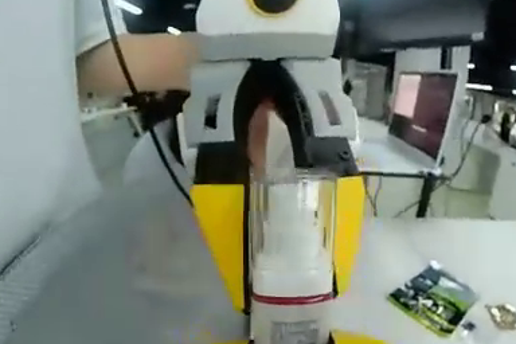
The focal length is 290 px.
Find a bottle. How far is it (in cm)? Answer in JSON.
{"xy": [292, 200], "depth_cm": 8.5}
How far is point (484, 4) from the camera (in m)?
0.33
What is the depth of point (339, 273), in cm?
10.6
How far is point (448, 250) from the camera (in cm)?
54.1
